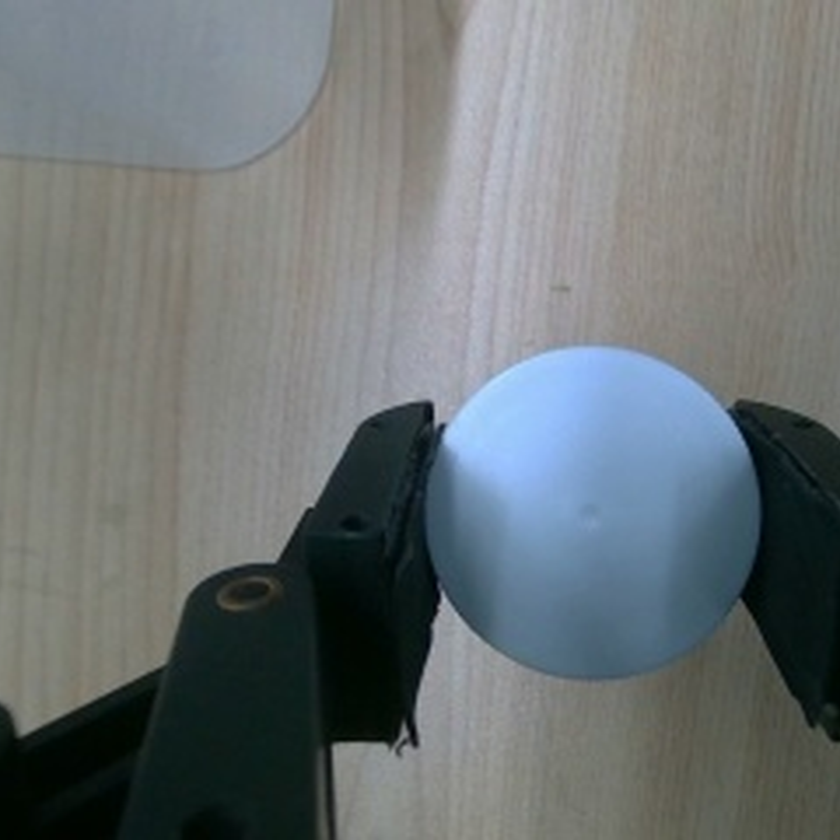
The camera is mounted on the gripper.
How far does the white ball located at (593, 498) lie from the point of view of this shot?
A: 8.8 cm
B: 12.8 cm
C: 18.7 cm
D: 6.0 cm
A: 8.8 cm
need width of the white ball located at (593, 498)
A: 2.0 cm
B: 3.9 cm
B: 3.9 cm
